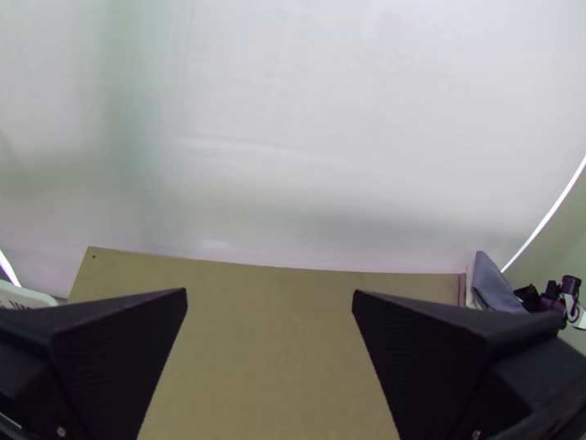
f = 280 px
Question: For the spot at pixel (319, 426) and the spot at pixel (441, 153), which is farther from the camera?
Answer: spot at pixel (441, 153)

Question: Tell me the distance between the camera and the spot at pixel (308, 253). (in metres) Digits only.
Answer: 0.679

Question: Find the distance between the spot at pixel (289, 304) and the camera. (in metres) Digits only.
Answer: 0.529

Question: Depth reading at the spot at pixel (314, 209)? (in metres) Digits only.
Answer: 0.591

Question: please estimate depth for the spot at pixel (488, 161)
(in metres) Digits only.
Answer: 0.577

